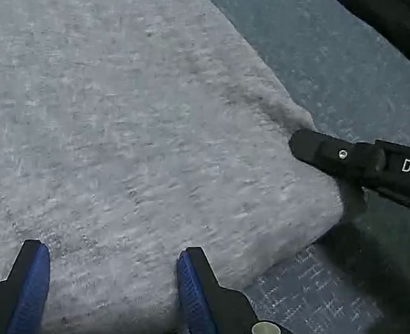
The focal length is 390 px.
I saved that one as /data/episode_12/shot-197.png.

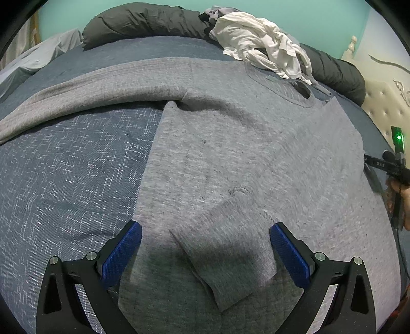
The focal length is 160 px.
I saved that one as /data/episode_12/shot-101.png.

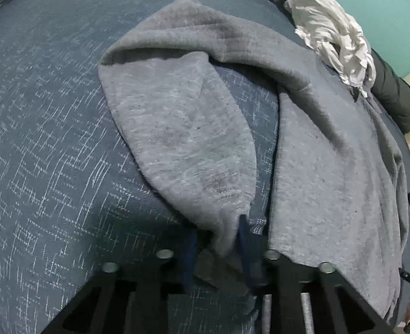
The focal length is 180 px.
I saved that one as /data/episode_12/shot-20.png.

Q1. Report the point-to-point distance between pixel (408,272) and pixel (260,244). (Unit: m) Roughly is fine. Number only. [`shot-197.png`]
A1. 0.16

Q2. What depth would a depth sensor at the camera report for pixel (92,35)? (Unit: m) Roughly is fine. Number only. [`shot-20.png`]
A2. 0.16

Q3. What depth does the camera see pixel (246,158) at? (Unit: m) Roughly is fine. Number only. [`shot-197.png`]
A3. 0.18

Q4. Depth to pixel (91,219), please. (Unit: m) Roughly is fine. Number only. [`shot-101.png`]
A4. 0.10

